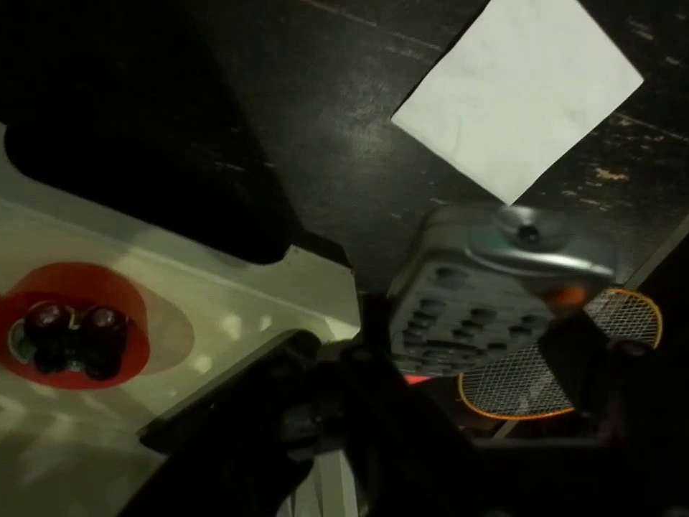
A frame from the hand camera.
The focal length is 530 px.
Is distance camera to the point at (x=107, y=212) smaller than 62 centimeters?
yes
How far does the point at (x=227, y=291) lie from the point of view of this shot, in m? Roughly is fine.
roughly 0.48 meters
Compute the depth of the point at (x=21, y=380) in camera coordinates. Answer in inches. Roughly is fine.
roughly 21 inches
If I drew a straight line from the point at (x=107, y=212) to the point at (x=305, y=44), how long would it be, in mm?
roughly 216 millimeters
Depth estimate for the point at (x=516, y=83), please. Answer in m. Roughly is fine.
roughly 0.45 meters
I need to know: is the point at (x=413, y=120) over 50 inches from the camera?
no
